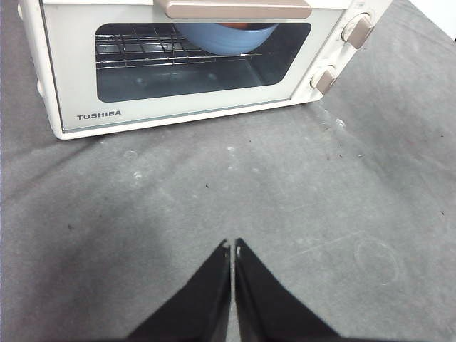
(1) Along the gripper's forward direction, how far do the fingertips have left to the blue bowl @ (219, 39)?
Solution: ~25.1 centimeters
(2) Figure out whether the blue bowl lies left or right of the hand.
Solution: left
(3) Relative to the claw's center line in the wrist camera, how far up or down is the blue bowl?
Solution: up by 8.1 centimeters
